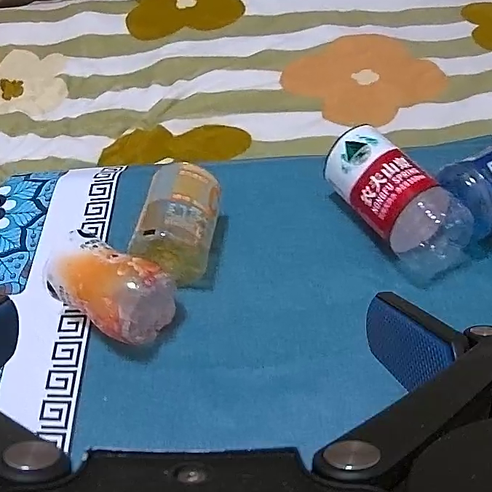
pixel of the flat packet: No flat packet visible.
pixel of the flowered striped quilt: (204, 65)
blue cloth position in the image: (276, 370)
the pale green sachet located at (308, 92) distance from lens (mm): Not visible.
